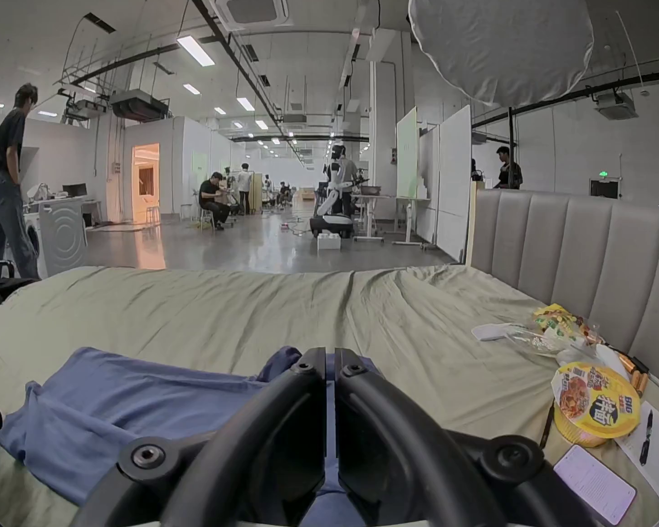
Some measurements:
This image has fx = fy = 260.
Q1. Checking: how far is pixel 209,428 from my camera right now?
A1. 29.4 centimeters.

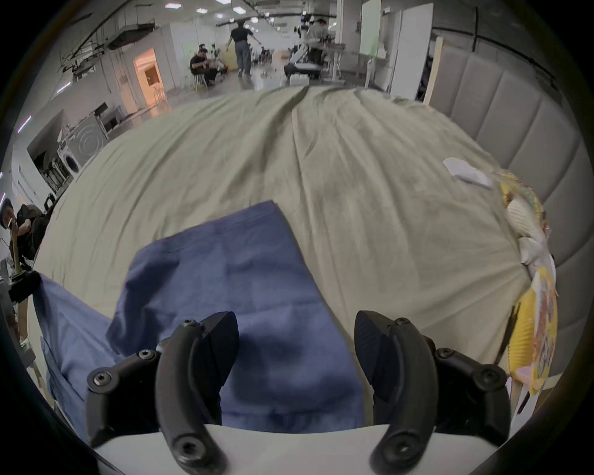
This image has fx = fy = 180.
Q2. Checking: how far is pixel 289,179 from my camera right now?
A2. 19.8 centimeters.

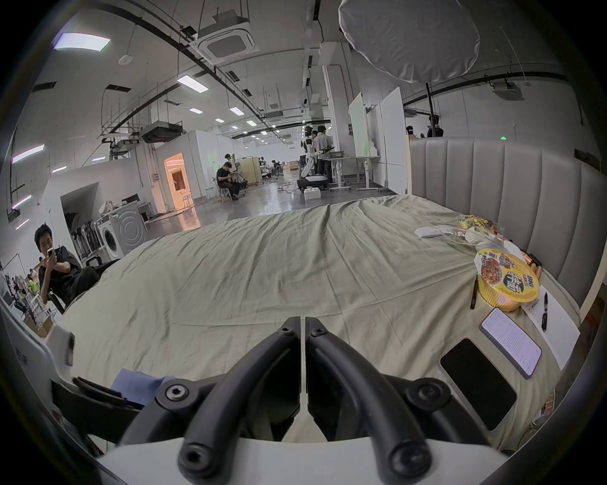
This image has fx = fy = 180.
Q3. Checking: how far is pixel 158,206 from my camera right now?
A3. 557.7 centimeters.

